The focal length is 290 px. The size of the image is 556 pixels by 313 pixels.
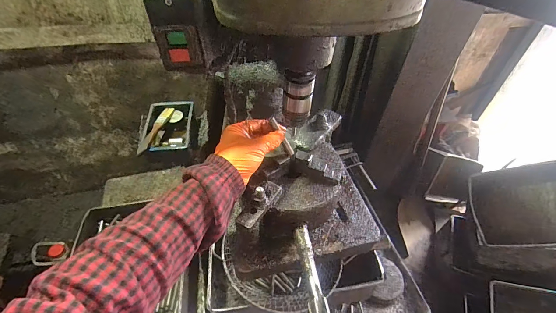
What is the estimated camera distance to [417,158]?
1.440 metres

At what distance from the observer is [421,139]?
4.522ft

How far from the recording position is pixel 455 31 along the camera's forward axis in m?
0.945

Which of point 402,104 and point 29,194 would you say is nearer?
point 402,104

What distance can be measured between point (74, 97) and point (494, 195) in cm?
204.0

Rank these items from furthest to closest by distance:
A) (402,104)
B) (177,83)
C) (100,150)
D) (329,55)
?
(100,150)
(177,83)
(402,104)
(329,55)

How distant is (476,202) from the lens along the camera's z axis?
1.532m

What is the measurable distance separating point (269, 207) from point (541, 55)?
2075mm

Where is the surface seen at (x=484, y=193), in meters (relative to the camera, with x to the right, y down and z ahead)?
(1.050, 0.190, 1.496)

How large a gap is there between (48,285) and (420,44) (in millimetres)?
1027

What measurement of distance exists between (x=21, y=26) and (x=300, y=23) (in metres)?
1.238

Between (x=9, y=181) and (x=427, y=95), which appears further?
(x=9, y=181)

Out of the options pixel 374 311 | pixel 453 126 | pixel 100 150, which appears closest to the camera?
pixel 374 311

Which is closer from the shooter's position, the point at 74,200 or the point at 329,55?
the point at 329,55

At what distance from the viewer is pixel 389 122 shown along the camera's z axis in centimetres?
118.3

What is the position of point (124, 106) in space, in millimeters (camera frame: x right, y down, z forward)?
(-732, -238, 1410)

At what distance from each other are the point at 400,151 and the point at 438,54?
49.5 centimetres

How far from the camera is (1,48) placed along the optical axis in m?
1.081

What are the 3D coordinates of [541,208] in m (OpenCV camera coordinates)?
(1.208, 0.236, 1.350)

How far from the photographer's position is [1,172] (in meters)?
1.588

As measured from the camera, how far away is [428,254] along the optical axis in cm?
162.8

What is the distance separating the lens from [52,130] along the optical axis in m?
1.459

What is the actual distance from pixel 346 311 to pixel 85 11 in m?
1.353
